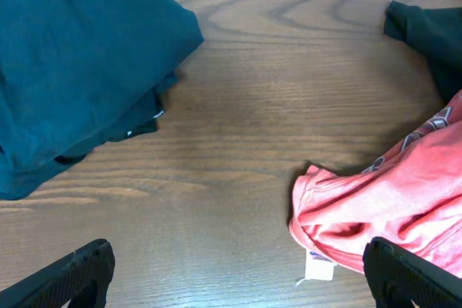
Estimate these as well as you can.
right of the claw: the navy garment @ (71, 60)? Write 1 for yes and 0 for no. 0
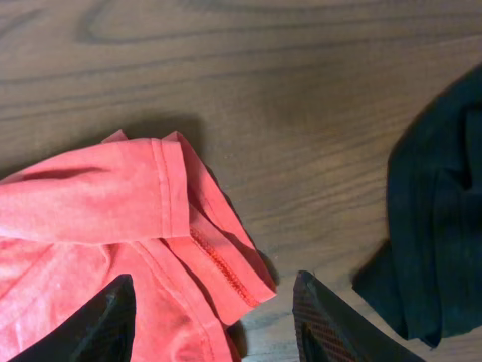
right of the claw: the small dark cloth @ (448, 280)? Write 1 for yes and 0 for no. 1
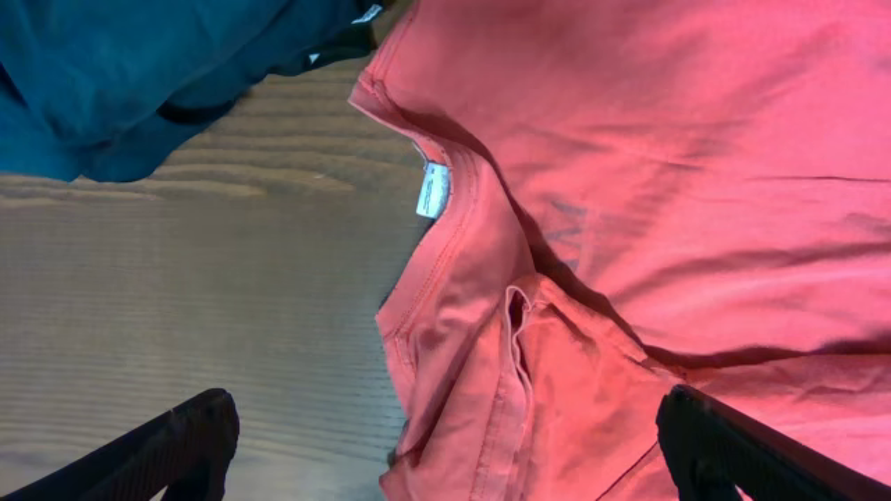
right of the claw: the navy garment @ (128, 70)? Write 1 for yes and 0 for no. 0
